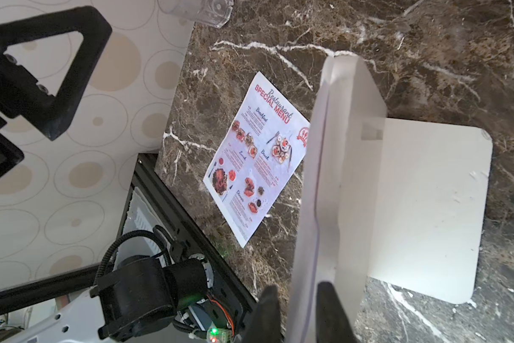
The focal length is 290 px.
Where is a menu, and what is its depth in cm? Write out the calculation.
Pixel: (260, 152)
Edge pixels: (226, 219), (287, 100)
Size in the image = sqrt((287 - 226)^2 + (219 - 100)^2) = 134 px
True size ≈ 20.6 cm
Depth = focal length * true size / size in the image = 290 * 20.6 / 134 = 44.6 cm
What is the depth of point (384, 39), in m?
0.311
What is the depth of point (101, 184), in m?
0.613
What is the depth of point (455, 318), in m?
0.259
